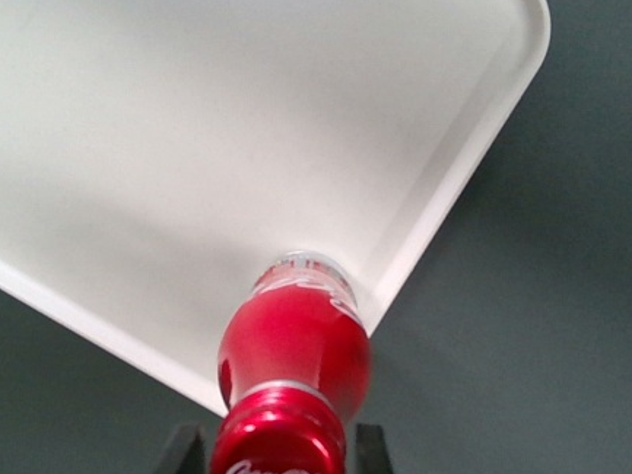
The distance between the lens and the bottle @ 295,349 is 6.2 inches.
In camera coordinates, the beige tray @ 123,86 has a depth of 11.2 inches.
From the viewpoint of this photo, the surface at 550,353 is 11.8 inches away.
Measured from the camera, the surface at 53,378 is 11.5 inches away.
